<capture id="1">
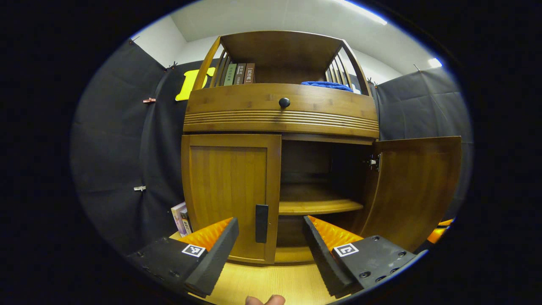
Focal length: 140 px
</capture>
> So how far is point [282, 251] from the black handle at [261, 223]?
31.8 cm
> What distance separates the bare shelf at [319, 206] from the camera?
35.4 cm
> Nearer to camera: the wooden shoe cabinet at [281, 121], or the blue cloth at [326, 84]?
the wooden shoe cabinet
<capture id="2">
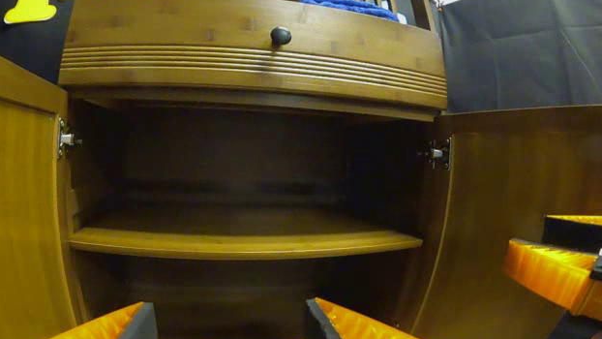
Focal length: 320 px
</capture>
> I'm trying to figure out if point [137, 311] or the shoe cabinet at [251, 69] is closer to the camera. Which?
point [137, 311]
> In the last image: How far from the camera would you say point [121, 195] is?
60.1 cm
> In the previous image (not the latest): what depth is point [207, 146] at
32.4 cm
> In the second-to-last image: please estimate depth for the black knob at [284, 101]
28.6 cm
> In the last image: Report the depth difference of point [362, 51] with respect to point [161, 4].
7.8 cm
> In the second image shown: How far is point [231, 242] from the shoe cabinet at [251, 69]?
26.2 cm
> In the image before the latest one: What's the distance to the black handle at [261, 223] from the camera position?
29.2 cm
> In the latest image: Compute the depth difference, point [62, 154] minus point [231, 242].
-12.3 cm
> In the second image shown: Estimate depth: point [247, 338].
55.9 cm
